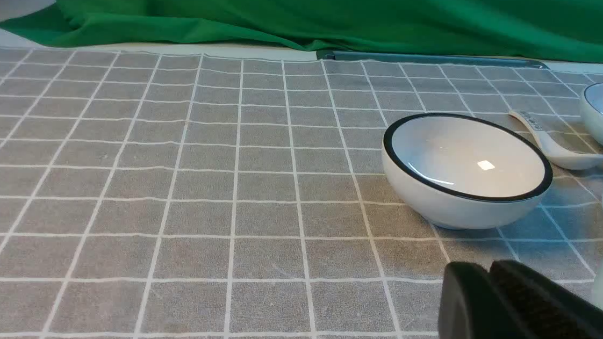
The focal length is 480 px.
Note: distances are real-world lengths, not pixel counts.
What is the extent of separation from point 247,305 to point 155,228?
0.091 meters

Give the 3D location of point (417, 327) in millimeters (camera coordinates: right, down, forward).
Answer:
(66, 91, 279)

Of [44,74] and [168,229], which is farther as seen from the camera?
[44,74]

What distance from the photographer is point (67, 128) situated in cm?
42.3

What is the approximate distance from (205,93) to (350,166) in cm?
18.4

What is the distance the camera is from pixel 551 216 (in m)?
0.378

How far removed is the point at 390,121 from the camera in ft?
1.592

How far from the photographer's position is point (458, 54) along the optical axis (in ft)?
2.131

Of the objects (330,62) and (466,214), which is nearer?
(466,214)

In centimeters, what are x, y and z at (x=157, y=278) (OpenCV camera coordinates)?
(-8.7, 6.6, 29.2)

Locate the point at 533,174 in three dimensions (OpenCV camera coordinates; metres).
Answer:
(0.158, 0.003, 0.336)

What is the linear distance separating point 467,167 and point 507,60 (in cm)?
33.0

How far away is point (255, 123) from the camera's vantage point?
0.459 m

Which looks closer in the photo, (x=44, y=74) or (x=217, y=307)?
(x=217, y=307)

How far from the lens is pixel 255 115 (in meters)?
0.473

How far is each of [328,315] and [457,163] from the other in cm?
16.8

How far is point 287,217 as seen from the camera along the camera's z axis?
35.0 cm

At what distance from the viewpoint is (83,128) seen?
0.426 m

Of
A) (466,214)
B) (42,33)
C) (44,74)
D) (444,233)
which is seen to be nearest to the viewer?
(466,214)

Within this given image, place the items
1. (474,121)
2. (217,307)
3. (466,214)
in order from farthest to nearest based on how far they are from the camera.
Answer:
1. (474,121)
2. (466,214)
3. (217,307)

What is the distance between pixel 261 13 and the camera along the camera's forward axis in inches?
24.11

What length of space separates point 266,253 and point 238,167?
10.1cm

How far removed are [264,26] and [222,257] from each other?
38.9cm
